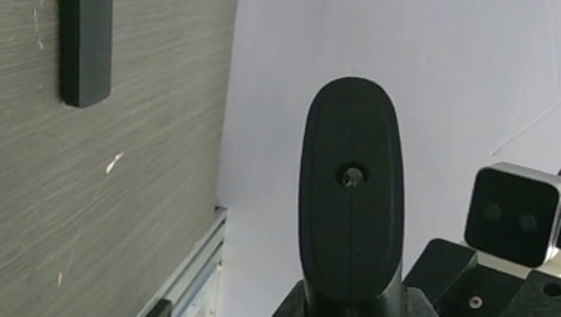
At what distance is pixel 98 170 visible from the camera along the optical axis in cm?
43.4

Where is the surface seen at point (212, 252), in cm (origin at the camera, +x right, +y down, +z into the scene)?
(-7.8, 11.1, 76.7)

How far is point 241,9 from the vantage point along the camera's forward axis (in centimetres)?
71.5

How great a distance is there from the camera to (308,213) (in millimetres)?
85

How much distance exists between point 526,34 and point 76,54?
495 millimetres

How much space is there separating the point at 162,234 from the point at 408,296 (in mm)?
482

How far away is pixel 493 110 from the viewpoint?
70.5 centimetres

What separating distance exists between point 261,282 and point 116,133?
0.406 m

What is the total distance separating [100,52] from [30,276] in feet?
0.423

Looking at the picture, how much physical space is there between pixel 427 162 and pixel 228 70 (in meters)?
0.246

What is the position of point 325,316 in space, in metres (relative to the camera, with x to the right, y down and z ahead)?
(0.006, 0.021, 0.084)

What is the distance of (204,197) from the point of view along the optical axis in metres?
0.701

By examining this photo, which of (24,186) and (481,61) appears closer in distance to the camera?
(24,186)

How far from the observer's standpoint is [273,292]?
813mm

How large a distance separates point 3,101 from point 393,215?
27.6cm

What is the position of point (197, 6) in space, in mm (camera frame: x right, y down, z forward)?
(-68, -127, 570)

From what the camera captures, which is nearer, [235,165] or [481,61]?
[481,61]

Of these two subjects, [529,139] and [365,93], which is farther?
[529,139]

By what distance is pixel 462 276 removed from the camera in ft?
0.856

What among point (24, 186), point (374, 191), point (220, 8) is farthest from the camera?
point (220, 8)

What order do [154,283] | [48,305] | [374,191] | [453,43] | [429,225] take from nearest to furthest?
[374,191], [48,305], [154,283], [453,43], [429,225]

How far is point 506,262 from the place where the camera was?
0.953 feet

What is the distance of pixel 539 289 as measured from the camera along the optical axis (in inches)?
9.59
